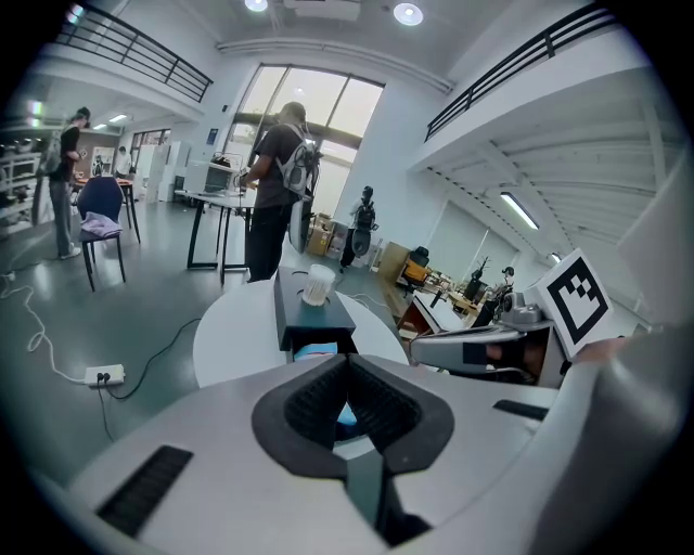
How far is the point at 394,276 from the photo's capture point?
4.175 m

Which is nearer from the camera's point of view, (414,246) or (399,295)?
(399,295)

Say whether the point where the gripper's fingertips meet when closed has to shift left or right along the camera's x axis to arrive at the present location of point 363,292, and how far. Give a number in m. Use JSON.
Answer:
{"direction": "right", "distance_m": 0.255}

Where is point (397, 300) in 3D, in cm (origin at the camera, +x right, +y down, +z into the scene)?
(94.4, 49.3, 293.2)

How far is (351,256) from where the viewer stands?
2.989 meters

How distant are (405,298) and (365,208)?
6.591ft

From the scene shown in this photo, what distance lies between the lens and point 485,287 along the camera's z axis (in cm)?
410.5

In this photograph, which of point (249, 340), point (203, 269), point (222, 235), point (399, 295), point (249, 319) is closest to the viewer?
point (249, 340)

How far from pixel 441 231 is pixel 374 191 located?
206.1 centimetres

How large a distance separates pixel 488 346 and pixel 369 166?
4.076 meters

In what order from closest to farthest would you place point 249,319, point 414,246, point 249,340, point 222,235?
point 249,340 < point 249,319 < point 222,235 < point 414,246

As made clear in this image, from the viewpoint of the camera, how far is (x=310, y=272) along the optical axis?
34.0cm

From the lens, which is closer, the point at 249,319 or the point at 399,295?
the point at 249,319

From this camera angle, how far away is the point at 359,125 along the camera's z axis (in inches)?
124.68

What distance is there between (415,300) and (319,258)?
6.554 feet

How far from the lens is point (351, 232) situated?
2905 millimetres

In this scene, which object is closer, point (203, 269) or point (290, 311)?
point (290, 311)

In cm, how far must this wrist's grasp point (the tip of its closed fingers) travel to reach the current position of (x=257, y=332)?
28.6

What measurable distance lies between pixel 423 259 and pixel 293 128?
382.5 centimetres

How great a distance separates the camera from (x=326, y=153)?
3.468 m

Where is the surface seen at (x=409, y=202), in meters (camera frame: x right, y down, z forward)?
(1.501, -1.712, 3.590)

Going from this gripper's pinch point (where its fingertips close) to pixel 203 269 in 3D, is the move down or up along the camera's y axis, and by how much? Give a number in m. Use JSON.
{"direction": "up", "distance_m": 0.103}

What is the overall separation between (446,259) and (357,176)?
3.233 m

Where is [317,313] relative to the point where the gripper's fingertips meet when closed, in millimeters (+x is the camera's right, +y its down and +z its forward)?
(-68, 29, 222)

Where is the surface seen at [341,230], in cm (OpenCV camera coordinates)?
(-10.5, -91.1, 335.1)

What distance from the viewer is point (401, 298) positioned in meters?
3.228

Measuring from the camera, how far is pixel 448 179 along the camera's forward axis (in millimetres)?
3325
